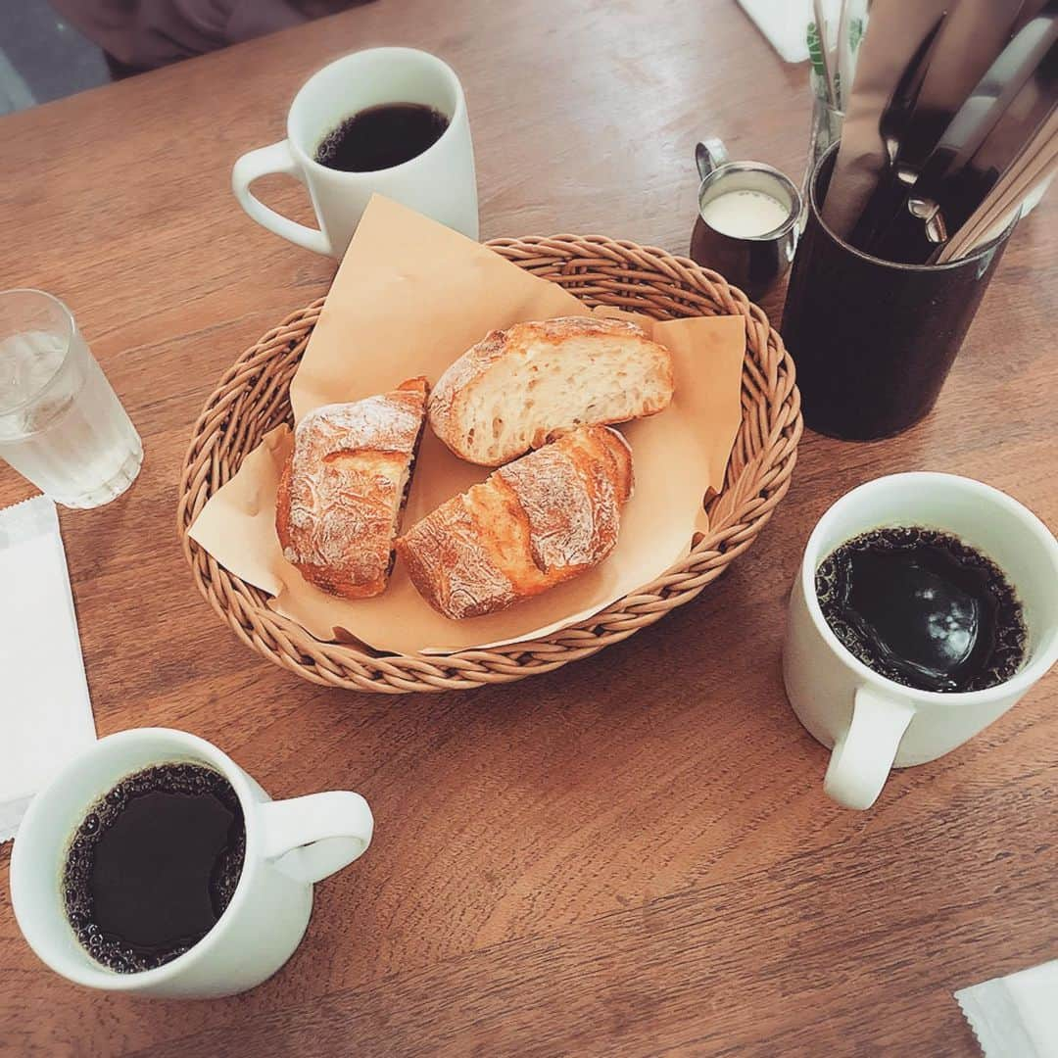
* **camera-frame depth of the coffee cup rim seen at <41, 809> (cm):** 47.8
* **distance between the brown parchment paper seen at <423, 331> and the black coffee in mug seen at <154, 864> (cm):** 24.9
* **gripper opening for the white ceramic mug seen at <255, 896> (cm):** 10.7
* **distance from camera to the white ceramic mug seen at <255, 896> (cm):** 47.1
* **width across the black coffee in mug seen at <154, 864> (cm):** 7.3
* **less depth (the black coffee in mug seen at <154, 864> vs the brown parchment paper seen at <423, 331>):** black coffee in mug
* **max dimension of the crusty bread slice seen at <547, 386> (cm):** 9.8
